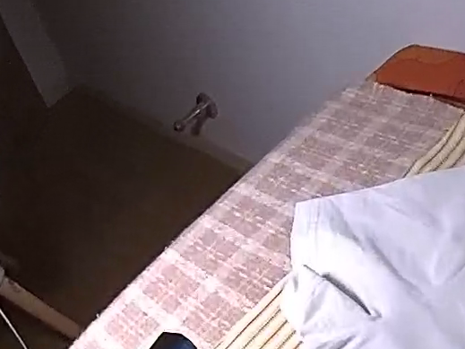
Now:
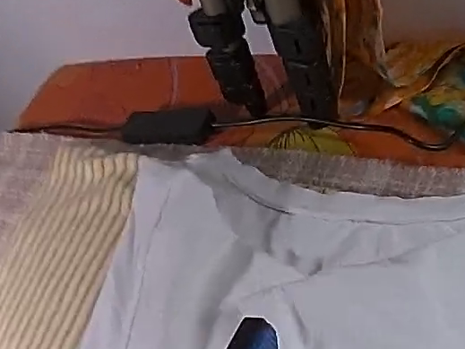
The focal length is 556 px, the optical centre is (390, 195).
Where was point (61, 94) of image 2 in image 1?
[424, 69]
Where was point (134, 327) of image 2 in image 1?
out of view
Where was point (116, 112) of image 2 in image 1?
out of view
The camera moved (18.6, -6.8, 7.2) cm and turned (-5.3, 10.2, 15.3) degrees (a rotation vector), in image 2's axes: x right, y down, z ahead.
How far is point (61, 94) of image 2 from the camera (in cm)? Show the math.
Match in image 1: (424, 69)
Lens distortion: too large to triangulate
Depth ≈ 40.0 cm
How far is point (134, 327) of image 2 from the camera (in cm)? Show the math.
Match in image 1: out of view, so can't triangulate
Depth ≈ 23.8 cm
